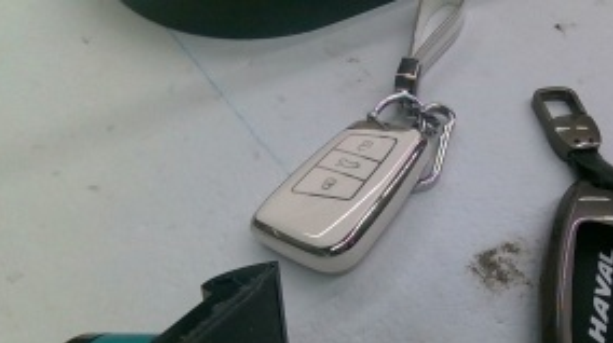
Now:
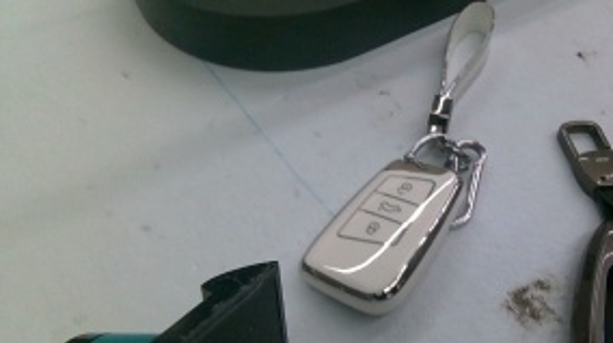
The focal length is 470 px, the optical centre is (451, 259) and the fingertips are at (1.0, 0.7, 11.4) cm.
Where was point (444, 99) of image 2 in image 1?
[409, 60]
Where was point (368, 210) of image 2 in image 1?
[325, 166]
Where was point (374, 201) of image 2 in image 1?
[332, 158]
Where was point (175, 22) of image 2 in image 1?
out of view
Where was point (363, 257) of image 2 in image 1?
[317, 212]
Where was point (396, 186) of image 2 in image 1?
[356, 143]
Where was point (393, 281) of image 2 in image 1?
[348, 236]
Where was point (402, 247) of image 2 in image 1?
[359, 202]
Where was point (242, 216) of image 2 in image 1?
[197, 177]
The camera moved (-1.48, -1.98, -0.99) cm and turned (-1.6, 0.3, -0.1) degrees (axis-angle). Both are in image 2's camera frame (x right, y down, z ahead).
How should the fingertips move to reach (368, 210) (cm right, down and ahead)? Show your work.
In image 1: (325, 166)
Lens distortion: small
Without the rotation = (325, 166) rotated by (1.6, -0.3, 0.1) degrees = (322, 152)
Disparity in y = 152 - 210 = -58 px
Pixels from centre = 152 - 259 = -107 px
Depth = (focal length * move down - pixels from centre * move ahead) / disparity = (470 * (-1.98) - (-107) * (-0.99)) / (-58) = (-930.6 - 105.93) / (-58) = -1036.53 / (-58) = 17.9 cm
Right of the camera = (x - centre x) * depth / focal length = (368 - 451) * 17.9 / 470 = -3.2 cm
Down from the camera = (y - centre y) * depth / focal length = (210 - 259) * 17.9 / 470 = -1.9 cm
From the fingertips = (right, down, depth) - fingertips = (-3.2, -1.9, 17.9) - (1.0, 0.7, 11.4) = (-4.2, -2.6, 6.5) cm
Between the fingers? no
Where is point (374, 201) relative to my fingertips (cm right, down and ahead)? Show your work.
In image 1: (332, 158)
Lens distortion: small
Without the rotation = (332, 158) rotated by (1.6, -0.3, 0.1) degrees = (329, 144)
Disparity in y = 144 - 201 = -57 px
Pixels from centre = 144 - 259 = -115 px
Depth = (focal length * move down - pixels from centre * move ahead) / disparity = (470 * (-1.98) - (-115) * (-0.99)) / (-57) = (-930.6 - 113.85) / (-57) = -1044.45 / (-57) = 18.3 cm
Right of the camera = (x - centre x) * depth / focal length = (374 - 451) * 18.3 / 470 = -3.0 cm
Down from the camera = (y - centre y) * depth / focal length = (201 - 259) * 18.3 / 470 = -2.3 cm
From the fingertips = (right, down, depth) - fingertips = (-3.0, -2.3, 18.3) - (1.0, 0.7, 11.4) = (-4.0, -3.0, 6.9) cm
Between the fingers? no
